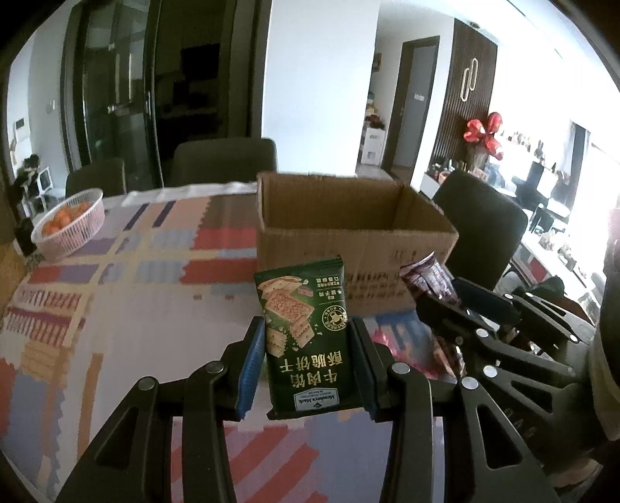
Tell me the distance from the viewpoint to the point at x=460, y=187. Use centimetres. Just the number.
68.9
Calculate the distance from the point at x=156, y=414 to the point at x=460, y=187. Use centimetres. Just the number.
92.3
For this image, determine the depth of the point at x=384, y=160. Use centimetres. Just the number.
328.7
How far off is the point at x=265, y=410 from whoever took this picture, in centimetres? Just the number.
21.9
Depth to the point at x=187, y=309, please. Use centimetres. Just the number.
30.9
